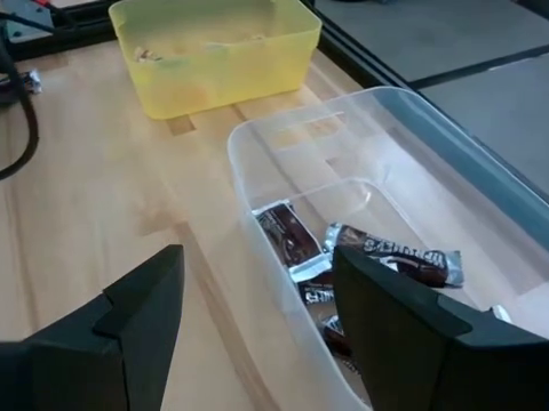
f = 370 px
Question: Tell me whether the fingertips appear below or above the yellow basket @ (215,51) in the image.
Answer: Below.

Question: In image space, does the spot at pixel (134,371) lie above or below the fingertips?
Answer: Below.

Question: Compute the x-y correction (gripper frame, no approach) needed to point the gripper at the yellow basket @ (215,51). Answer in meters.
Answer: Left by 0.025 m and up by 0.065 m.

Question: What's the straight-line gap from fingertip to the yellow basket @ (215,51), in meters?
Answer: Approx. 0.262 m.

